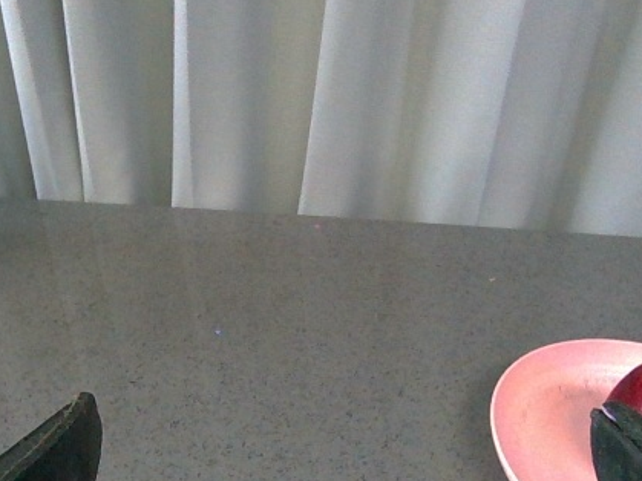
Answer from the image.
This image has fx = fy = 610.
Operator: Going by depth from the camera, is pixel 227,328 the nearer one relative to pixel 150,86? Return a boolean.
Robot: True
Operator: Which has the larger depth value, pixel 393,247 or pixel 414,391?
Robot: pixel 393,247
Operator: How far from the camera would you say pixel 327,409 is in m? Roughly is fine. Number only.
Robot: 0.44
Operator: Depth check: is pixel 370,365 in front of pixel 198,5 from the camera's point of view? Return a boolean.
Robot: True
